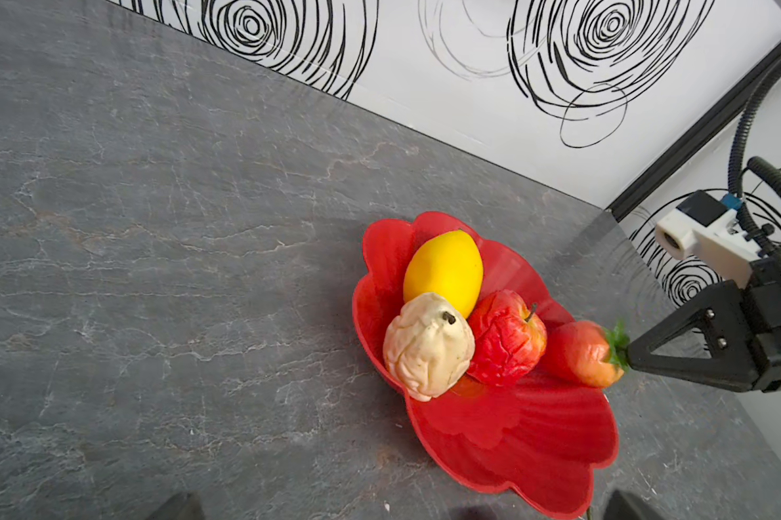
> If this photo were printed on thin paper and viewed from the front, which side would the red flower-shaped fruit bowl located at (x=530, y=435) be on, right or left?
[A] left
[B] right
B
> To push the red flower-shaped fruit bowl located at (x=530, y=435) off the nearer of the photo's left and right edges, which side of it do I poke, right or left?
[A] left
[B] right
A
> Which side of the gripper, from the camera's view, would an incorrect description put the red apple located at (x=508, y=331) on, left or right?
[A] right
[B] left
B
> Would telling the robot to swing its gripper leftward in the camera frame send it away from it or toward it, with respect to the red apple?
[A] away from it
[B] toward it
A
